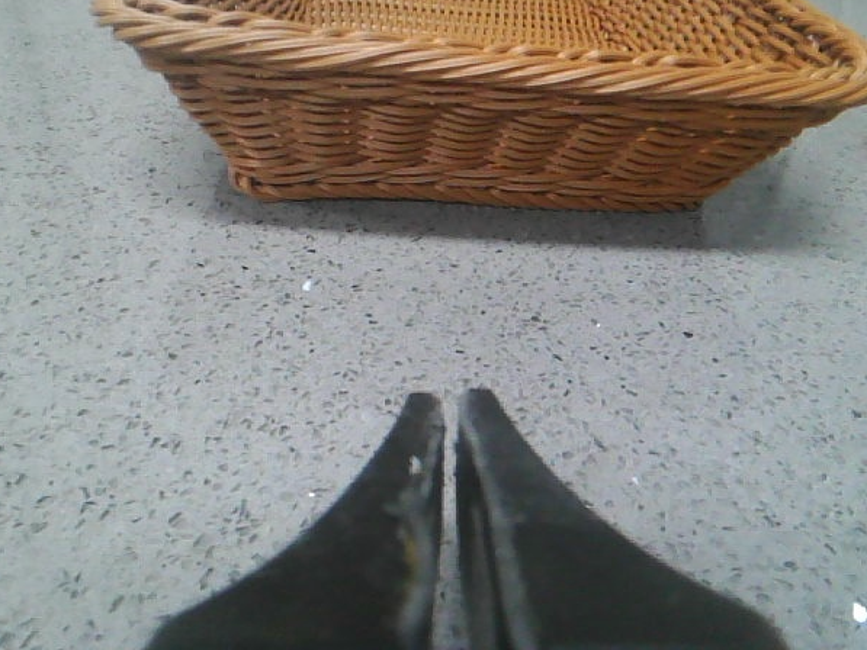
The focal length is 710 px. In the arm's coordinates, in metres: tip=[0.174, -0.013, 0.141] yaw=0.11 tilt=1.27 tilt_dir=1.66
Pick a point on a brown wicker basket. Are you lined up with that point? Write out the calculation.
Brown wicker basket: pixel (478, 128)
Spot straight below the gripper: (421, 597)
Offset right in the picture: about 0.010 m
Offset up in the picture: about 0.133 m
Picture right, in the arm's axes = (cos(yaw), sin(yaw)) = (cos(0.11), sin(0.11)) = (0.994, 0.110)
Picture up, in the arm's axes = (-sin(yaw), cos(yaw)) = (-0.110, 0.994)
Move = offset right * picture right + offset up * picture up = 0.010 * (0.994, 0.110) + 0.133 * (-0.110, 0.994) = (-0.005, 0.133) m
New position = tip + move = (0.174, -0.013) + (-0.005, 0.133) = (0.169, 0.120) m
Length of the move = sqrt((-0.005)^2 + 0.133^2) = 0.133 m
Lined up (within 0.02 m)? 0.133 >= 0.02, so no
